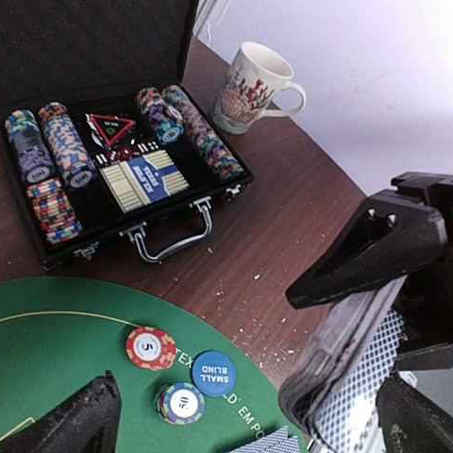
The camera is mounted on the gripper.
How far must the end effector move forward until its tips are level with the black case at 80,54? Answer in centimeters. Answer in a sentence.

In the pointing direction, the distance still to close between the jaws and the black case at 80,54 is 32.5 centimeters.

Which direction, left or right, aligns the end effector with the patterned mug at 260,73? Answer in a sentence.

In this image, the patterned mug at 260,73 sits on the gripper's right.

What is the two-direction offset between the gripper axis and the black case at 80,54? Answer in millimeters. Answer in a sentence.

The sideways and vertical offset from the gripper's axis to the black case at 80,54 is 218 millimeters to the left and 162 millimeters up.

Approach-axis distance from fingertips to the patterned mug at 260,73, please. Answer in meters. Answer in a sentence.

The gripper's remaining advance to be level with the patterned mug at 260,73 is 0.408 meters.

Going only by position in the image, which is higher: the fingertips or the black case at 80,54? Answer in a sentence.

In the image, the black case at 80,54 appears higher than the fingertips.

